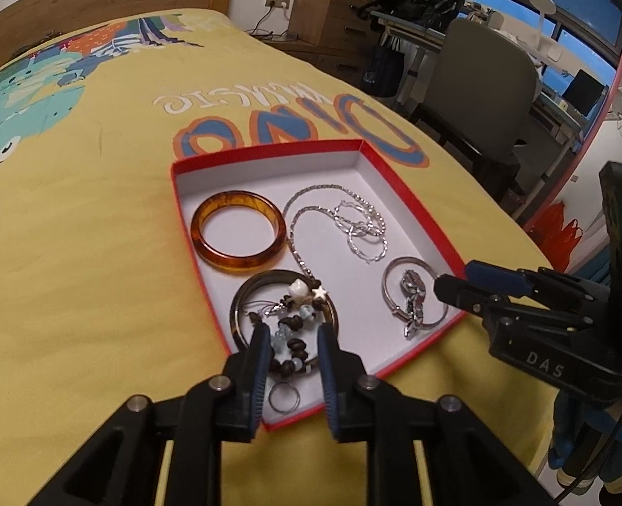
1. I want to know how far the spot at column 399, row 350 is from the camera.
191 millimetres.
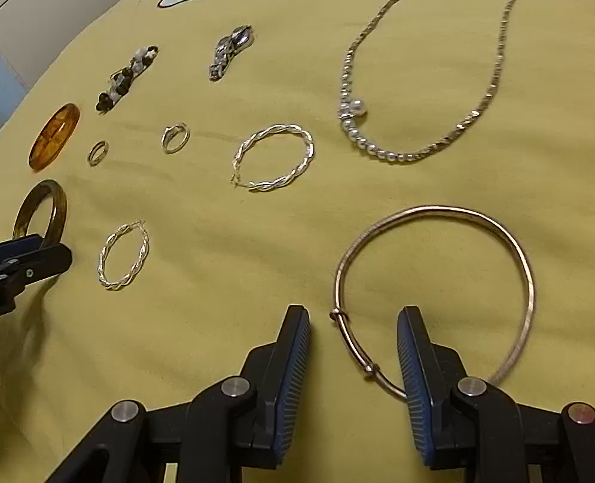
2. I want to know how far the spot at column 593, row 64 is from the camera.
116 millimetres.
